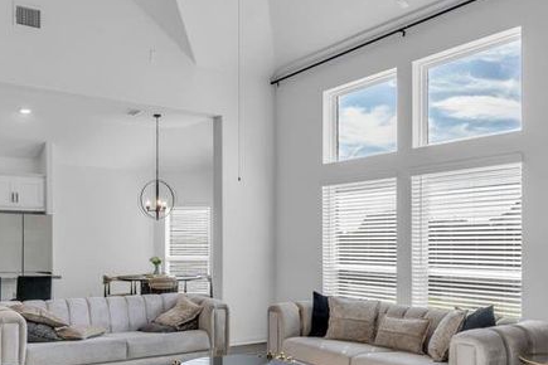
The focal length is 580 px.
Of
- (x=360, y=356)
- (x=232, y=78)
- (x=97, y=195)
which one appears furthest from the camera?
(x=97, y=195)

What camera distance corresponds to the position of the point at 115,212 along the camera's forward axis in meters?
9.55

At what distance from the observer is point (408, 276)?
5906 mm

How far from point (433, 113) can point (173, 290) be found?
4.50 meters

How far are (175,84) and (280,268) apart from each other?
8.66 ft

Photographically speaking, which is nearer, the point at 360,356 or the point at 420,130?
the point at 360,356

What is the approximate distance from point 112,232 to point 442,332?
255 inches

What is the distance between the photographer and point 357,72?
662 centimetres

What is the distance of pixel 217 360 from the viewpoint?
13.8 feet

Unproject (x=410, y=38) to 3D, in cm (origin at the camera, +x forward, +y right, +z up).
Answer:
(610, 133, 142)

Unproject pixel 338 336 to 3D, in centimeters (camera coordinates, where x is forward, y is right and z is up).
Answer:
(523, 57, -141)

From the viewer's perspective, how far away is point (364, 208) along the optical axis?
6475mm

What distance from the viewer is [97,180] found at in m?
9.39

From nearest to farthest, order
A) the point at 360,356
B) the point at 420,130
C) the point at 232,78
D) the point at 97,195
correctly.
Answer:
the point at 360,356 → the point at 420,130 → the point at 232,78 → the point at 97,195

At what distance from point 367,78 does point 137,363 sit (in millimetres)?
3854

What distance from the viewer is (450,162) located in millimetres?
5627

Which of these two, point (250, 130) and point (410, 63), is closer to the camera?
point (410, 63)

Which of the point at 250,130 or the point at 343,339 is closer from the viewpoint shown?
the point at 343,339

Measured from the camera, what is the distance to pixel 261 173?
747 cm

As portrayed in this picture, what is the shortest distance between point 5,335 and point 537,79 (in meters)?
4.83

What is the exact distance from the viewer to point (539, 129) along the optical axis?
16.5 ft

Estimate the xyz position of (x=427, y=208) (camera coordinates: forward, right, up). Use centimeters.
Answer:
(586, 148, -27)

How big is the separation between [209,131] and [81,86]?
9.62ft
